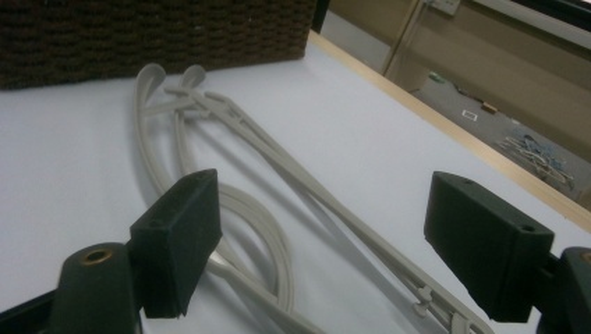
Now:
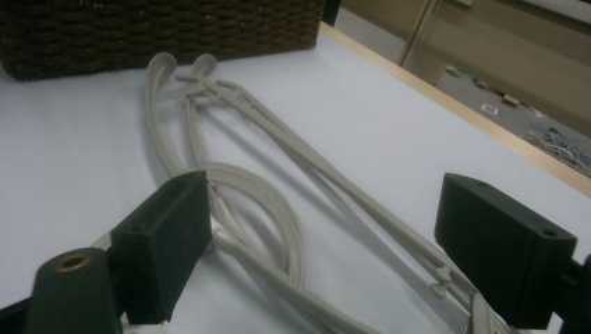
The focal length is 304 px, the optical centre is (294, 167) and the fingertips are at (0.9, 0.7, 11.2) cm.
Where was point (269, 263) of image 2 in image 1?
[259, 285]
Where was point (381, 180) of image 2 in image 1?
[366, 197]
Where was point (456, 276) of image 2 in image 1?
[436, 296]
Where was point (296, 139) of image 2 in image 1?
[284, 156]
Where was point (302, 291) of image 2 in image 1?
[291, 314]
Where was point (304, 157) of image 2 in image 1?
[292, 175]
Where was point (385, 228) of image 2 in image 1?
[371, 249]
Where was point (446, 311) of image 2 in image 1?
[427, 328]
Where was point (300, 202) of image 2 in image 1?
[289, 221]
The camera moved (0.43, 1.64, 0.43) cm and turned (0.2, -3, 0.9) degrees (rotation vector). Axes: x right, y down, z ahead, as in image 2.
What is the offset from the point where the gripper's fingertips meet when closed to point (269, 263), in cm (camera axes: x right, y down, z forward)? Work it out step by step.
In image 1: (259, 285)
Lens distortion: small
Without the rotation = (259, 285) rotated by (-0.2, 3, -0.9) degrees = (277, 286)
Parallax in y = 286 - 263 = 23 px
Pixels from centre = 286 - 167 = 119 px
Depth = (focal length × move down - pixels from centre × move ahead) / parallax = (304 × 1.64 - 119 × 0.43) / 23 = (498.56 - 51.17) / 23 = 447.39 / 23 = 19.5 cm
Right of the camera = (x - centre x) × depth / focal length = (269 - 294) × 19.5 / 304 = -1.6 cm
Down from the camera = (y - centre y) × depth / focal length = (263 - 167) × 19.5 / 304 = 6.2 cm
Offset = (right, down, depth) - fingertips = (-1.6, 6.2, 19.5) - (0.9, 0.7, 11.2) = (-2.5, 5.5, 8.3) cm
Would the fingertips close on that exact spot? no
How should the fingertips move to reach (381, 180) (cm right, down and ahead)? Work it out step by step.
In image 1: (366, 197)
Lens distortion: small
Without the rotation = (366, 197) rotated by (-0.2, 3, -0.9) degrees = (384, 197)
Parallax in y = 197 - 180 = 17 px
Pixels from centre = 197 - 167 = 30 px
Depth = (focal length × move down - pixels from centre × move ahead) / parallax = (304 × 1.64 - 30 × 0.43) / 17 = (498.56 - 12.9) / 17 = 485.66 / 17 = 28.6 cm
Right of the camera = (x - centre x) × depth / focal length = (381 - 294) × 28.6 / 304 = 8.2 cm
Down from the camera = (y - centre y) × depth / focal length = (180 - 167) × 28.6 / 304 = 1.2 cm
Offset = (right, down, depth) - fingertips = (8.2, 1.2, 28.6) - (0.9, 0.7, 11.2) = (7.3, 0.5, 17.4) cm
Would the fingertips close on that exact spot? no
